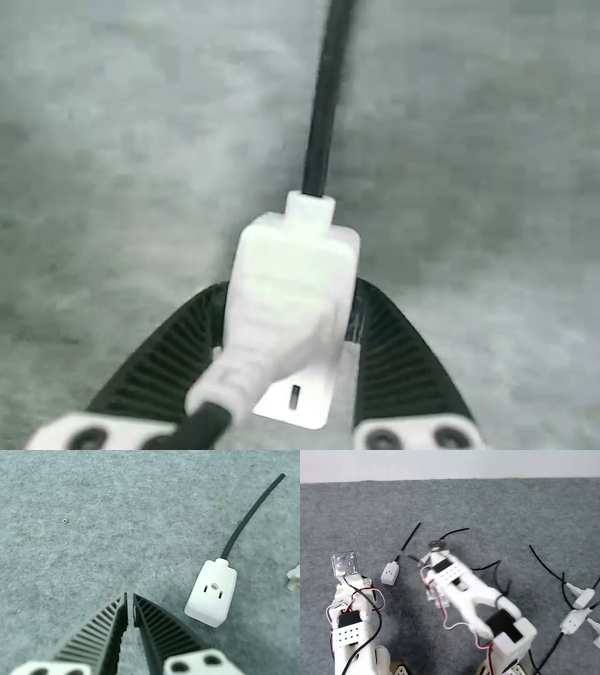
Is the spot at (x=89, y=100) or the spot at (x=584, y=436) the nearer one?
The spot at (x=89, y=100)
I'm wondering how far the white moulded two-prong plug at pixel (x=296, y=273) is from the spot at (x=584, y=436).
Approximately 12.8 centimetres
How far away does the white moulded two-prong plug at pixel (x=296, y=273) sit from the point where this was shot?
Approximately 10.2 centimetres
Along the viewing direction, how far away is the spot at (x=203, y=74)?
Approximately 10.4 centimetres
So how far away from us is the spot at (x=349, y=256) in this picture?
Approximately 10.1 centimetres
